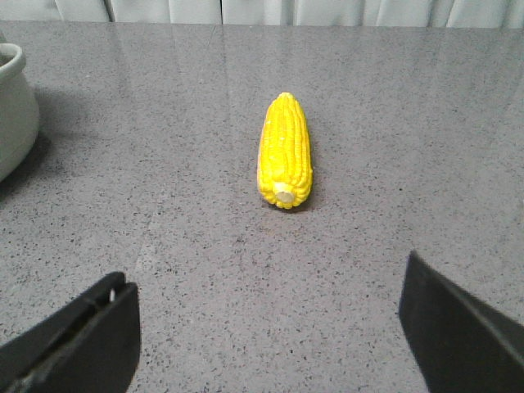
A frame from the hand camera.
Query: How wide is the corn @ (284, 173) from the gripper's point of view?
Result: 5 centimeters
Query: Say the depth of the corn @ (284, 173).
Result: 35 centimeters
